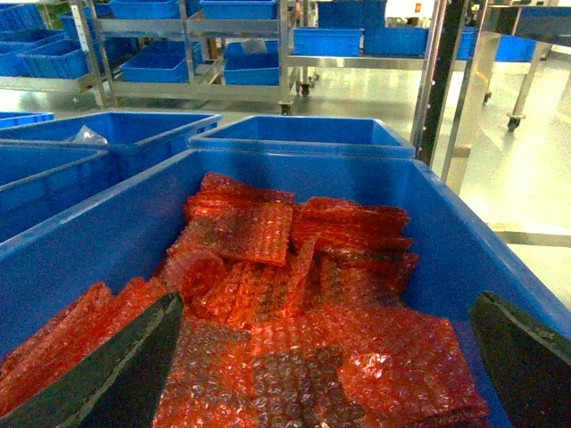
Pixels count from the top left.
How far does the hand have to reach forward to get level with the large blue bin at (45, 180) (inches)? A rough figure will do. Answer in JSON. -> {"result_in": 12}
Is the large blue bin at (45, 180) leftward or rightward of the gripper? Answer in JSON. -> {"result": "left"}
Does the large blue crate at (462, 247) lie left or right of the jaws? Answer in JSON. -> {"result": "right"}
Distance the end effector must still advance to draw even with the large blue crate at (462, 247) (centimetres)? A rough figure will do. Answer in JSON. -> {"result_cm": 18}
